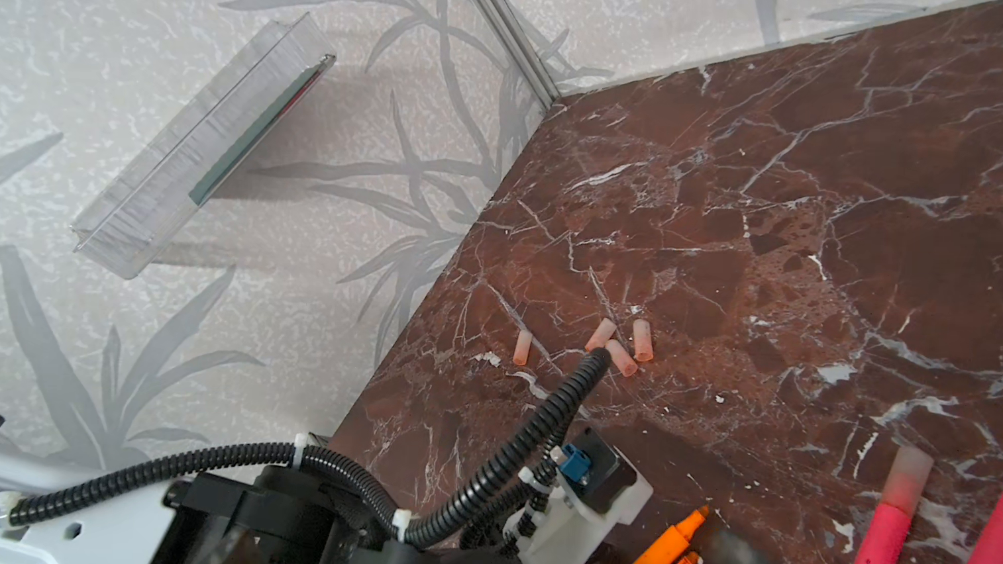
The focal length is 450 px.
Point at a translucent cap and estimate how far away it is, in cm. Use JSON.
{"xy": [911, 467], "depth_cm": 26.3}
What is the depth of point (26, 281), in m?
0.523
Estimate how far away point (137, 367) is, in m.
0.598
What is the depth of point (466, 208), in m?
0.840
